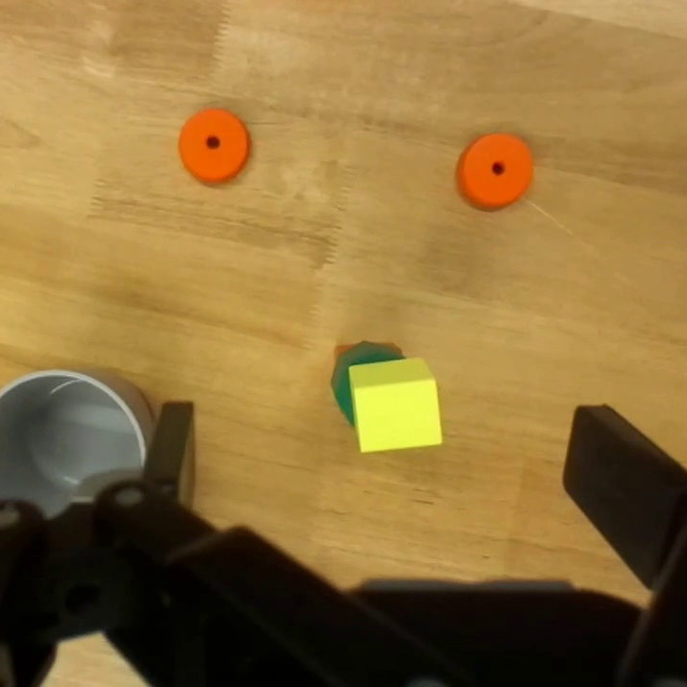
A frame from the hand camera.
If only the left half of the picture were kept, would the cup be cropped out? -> No
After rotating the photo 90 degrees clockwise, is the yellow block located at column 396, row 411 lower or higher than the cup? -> Lower
